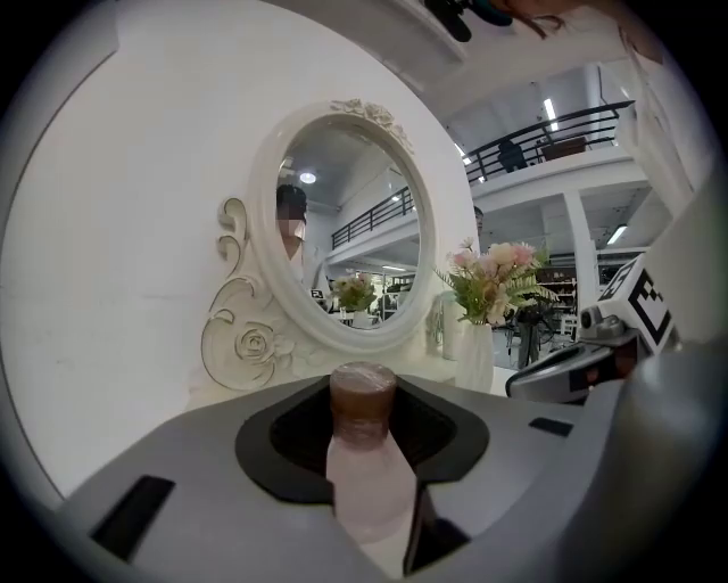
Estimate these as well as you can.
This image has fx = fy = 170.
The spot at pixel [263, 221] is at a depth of 23.8 cm.
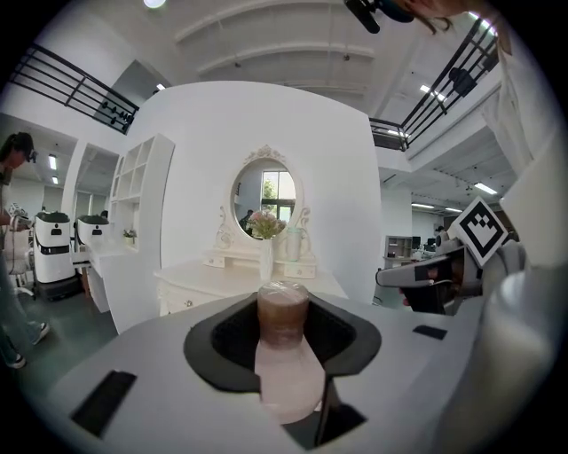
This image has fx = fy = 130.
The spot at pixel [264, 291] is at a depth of 8.7 cm.
